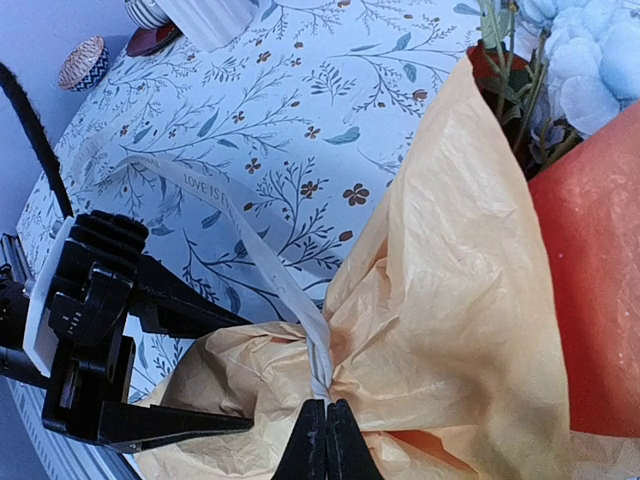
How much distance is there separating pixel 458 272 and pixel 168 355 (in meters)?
0.23

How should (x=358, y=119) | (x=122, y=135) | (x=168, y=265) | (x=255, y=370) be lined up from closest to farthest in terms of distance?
(x=255, y=370)
(x=358, y=119)
(x=168, y=265)
(x=122, y=135)

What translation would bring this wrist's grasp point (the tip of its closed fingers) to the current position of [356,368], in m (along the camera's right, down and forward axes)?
(0.014, 0.004, 0.046)

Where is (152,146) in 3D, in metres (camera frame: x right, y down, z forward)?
(-0.184, -0.100, 0.331)

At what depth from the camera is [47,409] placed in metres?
0.10

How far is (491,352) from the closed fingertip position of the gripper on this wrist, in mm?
58

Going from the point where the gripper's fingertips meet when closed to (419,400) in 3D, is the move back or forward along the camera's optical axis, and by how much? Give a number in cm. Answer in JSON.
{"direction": "forward", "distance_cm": 3.3}

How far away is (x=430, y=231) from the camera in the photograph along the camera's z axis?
0.10 meters

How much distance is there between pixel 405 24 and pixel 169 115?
265 mm

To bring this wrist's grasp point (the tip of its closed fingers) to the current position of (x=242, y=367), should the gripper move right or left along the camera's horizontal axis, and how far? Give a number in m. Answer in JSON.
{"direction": "left", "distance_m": 0.044}

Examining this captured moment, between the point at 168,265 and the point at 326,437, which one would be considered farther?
the point at 168,265

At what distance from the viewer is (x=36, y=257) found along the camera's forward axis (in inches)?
14.83

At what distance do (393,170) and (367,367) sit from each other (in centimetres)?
13.5

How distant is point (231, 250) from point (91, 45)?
0.56 meters

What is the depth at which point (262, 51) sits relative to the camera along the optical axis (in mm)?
317

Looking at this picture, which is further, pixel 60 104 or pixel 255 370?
pixel 60 104

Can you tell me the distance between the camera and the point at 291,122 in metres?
0.27

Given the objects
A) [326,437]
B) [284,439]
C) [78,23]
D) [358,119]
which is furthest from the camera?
[78,23]

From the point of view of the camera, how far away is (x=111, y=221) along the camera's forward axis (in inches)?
3.62

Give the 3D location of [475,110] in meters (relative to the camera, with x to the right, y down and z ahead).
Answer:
(0.043, -0.036, 0.085)

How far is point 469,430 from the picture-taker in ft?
0.36

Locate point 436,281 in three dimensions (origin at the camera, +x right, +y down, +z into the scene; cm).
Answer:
(3.6, 1.4, 10.3)

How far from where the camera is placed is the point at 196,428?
0.14 m

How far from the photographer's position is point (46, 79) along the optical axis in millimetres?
443

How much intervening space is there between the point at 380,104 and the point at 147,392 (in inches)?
11.66

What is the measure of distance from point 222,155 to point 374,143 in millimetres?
134
